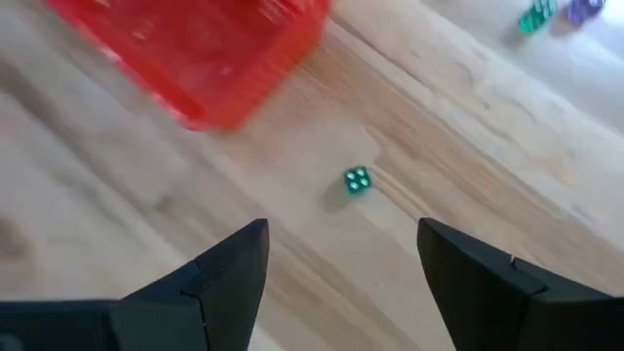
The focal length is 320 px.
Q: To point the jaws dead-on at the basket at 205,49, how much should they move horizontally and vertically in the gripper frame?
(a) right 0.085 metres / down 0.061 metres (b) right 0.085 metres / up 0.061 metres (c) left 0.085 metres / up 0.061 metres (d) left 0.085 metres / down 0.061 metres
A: (c)
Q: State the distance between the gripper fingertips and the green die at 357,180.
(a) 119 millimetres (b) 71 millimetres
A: (b)
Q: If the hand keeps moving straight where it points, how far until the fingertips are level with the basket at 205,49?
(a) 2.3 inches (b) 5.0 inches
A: (b)
